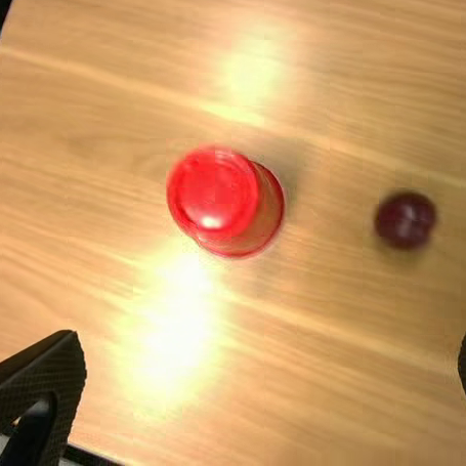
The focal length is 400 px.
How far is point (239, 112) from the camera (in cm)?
38.0
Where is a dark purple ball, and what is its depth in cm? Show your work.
Position in the image: (407, 221)
Opposite edges: (394, 248), (415, 191)
Apparent size = √((415 - 394)² + (248 - 191)²) = 61 px
True size ≈ 5.0 cm
Distance = focal length · true size / apparent size = 400 · 5.0 / 61 = 32.8 cm
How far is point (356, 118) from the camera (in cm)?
37.4
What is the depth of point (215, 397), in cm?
36.4
